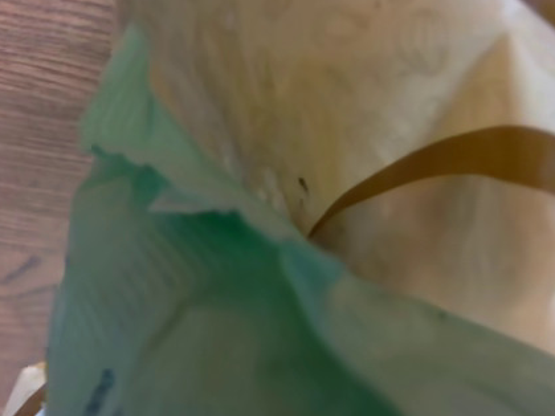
What's the distance to the surface at (36, 41) from the camera position?
204mm
How far does the surface at (65, 37) lie from the point of view of this shot?
204mm
The surface at (12, 84) is less than 100mm from camera, true?
nope
please estimate depth for the surface at (127, 13)
202mm
Estimate the camera's range to the surface at (131, 25).
204mm
Compute the depth of the surface at (17, 270) in camera coordinates.
252mm
